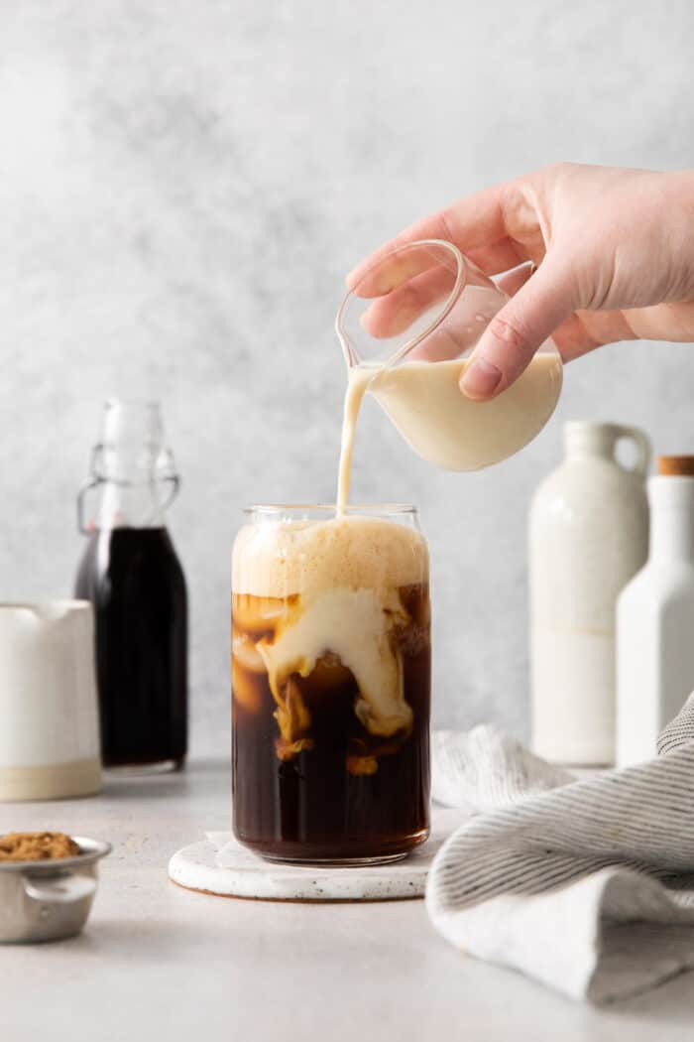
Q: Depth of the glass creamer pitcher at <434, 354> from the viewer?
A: 0.81m
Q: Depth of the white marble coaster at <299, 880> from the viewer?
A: 0.78m
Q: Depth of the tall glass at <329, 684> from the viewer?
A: 0.78m
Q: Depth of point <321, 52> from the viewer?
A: 1.41m
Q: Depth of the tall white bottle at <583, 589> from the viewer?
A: 1.14m
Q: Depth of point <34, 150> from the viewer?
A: 1.44m
